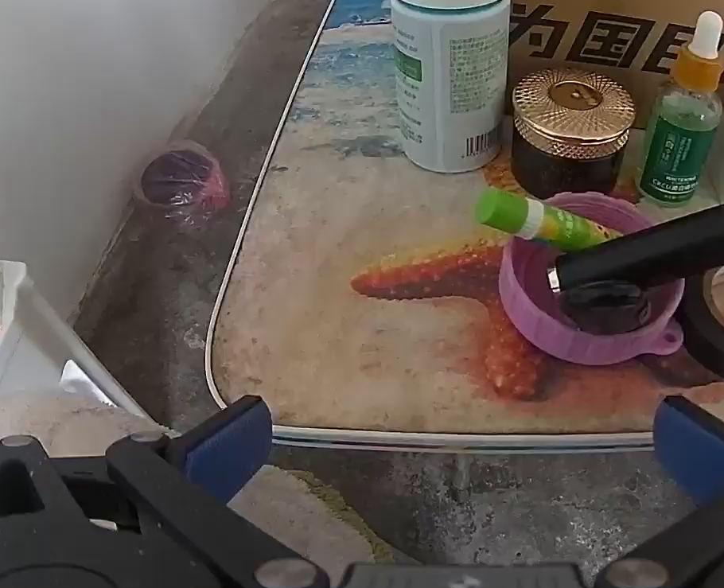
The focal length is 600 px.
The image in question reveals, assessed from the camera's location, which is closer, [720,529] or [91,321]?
[720,529]

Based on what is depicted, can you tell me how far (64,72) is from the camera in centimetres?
79.3

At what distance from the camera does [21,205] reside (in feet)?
2.514

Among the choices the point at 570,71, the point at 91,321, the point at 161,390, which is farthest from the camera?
the point at 91,321

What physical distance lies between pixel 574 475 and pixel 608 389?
0.517 m

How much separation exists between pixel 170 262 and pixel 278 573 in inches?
36.94

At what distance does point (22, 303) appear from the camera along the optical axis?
1.422ft

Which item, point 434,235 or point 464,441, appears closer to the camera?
point 464,441

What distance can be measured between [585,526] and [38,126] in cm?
91.9

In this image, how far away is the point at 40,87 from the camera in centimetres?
75.5

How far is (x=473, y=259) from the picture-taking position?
0.829ft

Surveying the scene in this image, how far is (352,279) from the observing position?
25.4 cm

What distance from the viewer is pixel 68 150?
84.7 cm

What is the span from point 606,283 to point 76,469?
0.180 m

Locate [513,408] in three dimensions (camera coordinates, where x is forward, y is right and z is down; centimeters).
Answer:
(20.9, 5.4, 4.2)

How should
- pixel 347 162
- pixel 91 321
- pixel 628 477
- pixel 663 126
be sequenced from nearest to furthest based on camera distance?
pixel 663 126 < pixel 347 162 < pixel 628 477 < pixel 91 321

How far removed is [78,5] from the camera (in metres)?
0.781

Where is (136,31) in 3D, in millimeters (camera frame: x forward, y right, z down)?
(944, -424, -459)

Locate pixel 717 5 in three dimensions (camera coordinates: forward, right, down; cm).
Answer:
(21.8, 16.3, -13.7)

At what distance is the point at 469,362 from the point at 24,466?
16.9cm

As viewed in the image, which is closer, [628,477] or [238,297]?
[238,297]

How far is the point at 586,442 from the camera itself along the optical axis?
0.199m

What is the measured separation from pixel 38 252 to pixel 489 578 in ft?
3.013
